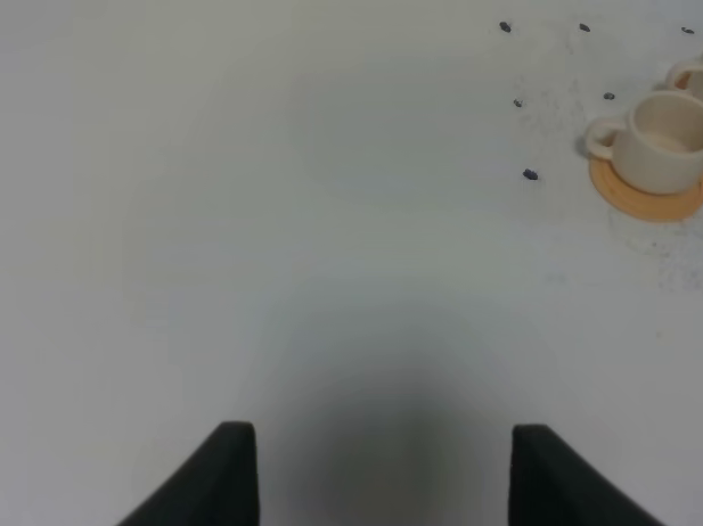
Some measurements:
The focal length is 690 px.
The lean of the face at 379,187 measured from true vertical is 90°.
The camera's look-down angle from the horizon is 57°.
